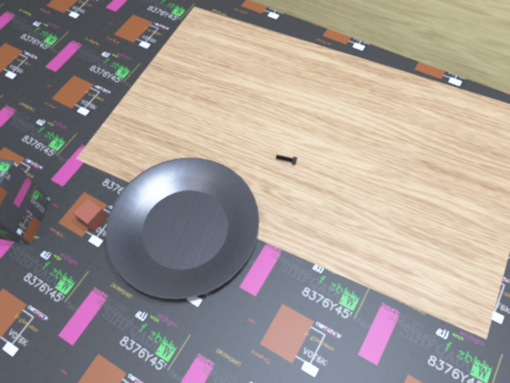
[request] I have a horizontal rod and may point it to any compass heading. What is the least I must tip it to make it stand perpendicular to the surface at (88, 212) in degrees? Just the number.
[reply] 90
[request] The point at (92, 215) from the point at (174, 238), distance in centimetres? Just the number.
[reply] 13.0
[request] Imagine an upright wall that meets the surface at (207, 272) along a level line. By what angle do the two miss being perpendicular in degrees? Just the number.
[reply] 23
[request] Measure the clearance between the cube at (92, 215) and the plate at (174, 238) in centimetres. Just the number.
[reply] 1.2
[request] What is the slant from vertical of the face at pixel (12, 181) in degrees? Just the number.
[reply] 0
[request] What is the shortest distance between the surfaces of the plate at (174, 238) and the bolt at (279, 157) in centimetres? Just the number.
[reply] 7.3
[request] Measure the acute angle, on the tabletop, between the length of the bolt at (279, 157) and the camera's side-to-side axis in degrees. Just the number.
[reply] 17
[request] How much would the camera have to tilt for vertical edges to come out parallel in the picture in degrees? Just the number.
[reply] 61
